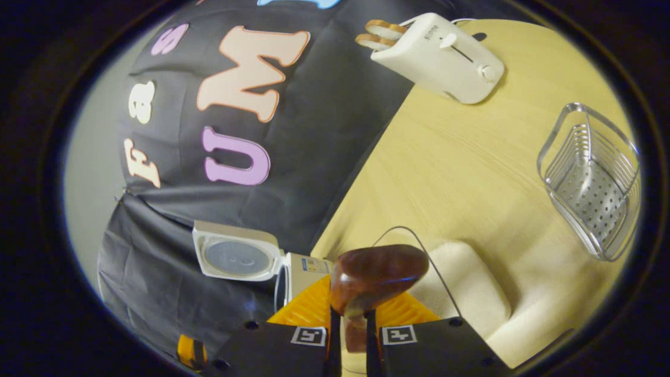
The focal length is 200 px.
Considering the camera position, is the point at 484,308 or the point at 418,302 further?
the point at 484,308

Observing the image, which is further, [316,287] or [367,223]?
[367,223]

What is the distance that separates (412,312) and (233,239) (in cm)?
40.4

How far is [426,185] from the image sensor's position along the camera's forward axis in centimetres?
31.6

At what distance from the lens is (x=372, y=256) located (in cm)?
6.9

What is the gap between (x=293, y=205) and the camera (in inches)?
32.27

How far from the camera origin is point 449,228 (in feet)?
0.78

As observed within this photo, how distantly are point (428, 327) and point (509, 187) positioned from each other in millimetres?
210

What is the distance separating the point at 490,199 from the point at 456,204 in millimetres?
57

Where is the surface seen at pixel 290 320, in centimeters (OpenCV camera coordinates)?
(-2.5, 7.5, 7.6)

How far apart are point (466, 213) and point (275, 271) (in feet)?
1.58

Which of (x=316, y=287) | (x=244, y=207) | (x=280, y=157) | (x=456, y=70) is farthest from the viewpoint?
(x=244, y=207)

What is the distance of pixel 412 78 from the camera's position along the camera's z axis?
1.001 ft

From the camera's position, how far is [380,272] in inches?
2.49

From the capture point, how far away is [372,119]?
61.3cm

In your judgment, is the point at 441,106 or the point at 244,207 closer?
the point at 441,106

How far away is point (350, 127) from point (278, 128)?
24.5cm

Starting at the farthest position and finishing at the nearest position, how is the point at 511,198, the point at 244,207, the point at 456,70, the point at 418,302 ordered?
the point at 244,207 → the point at 456,70 → the point at 511,198 → the point at 418,302

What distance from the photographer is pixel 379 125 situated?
2.053 feet

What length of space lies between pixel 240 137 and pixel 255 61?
1.045ft

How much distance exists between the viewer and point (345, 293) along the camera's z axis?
0.07 meters

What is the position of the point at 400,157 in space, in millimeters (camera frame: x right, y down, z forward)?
(147, -81, 417)

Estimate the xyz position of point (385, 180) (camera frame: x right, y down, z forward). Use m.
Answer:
(0.119, -0.021, 0.452)
